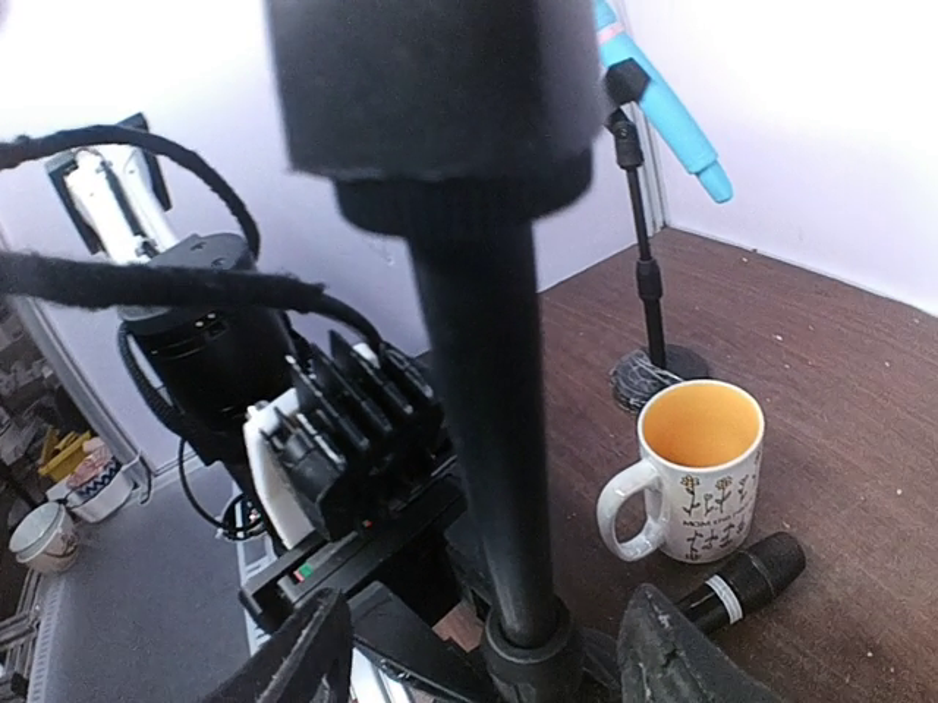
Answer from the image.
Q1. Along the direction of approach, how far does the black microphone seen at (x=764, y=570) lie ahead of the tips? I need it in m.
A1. 0.128 m

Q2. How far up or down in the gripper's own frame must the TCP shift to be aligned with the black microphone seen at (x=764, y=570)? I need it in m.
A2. down by 0.159 m

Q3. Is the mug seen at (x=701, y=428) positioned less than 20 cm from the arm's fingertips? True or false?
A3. false

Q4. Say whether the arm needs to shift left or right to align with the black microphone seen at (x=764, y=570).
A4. right

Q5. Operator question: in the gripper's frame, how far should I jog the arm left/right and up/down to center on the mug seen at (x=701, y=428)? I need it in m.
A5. right by 0.168 m; down by 0.108 m

